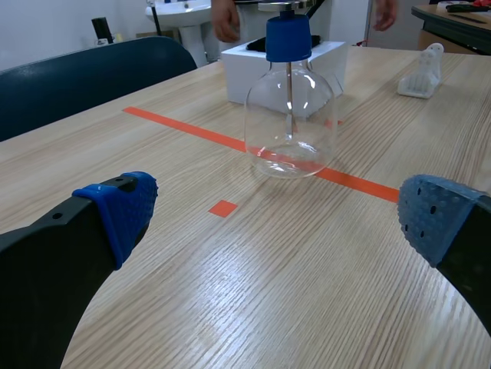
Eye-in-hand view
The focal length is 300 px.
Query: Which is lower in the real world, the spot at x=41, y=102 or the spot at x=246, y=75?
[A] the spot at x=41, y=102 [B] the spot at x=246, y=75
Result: A
